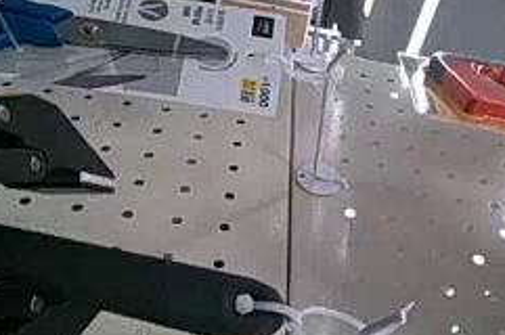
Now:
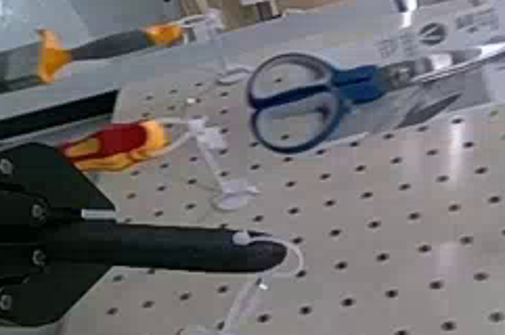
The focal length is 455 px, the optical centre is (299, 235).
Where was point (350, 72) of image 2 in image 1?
[35, 5]
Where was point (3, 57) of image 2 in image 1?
out of view
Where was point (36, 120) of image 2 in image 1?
out of view
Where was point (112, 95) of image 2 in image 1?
out of view
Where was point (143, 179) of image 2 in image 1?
out of view
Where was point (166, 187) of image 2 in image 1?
out of view
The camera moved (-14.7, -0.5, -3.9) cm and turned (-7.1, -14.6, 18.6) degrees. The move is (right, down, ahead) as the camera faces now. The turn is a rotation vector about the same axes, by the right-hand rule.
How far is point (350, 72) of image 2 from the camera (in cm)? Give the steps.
In image 1: (35, 5)
Lens distortion: small
With the camera's turn undone = (35, 5) rotated by (7.1, 14.6, -18.6) degrees = (100, 39)
Disparity in x = 100 - 350 = -250 px
Pixels from centre = 100 - 299 = -199 px
Depth = (focal length · move right - pixels from centre · move ahead) / disparity = (455 · (-14.7) - (-199) · (-3.9)) / (-250) = (-6688.5 - 776.1) / (-250) = -7464.6 / (-250) = 29.9 cm
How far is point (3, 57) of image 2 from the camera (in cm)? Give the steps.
In image 1: out of view, so can't triangulate
Depth by eye ≈ 45.2 cm
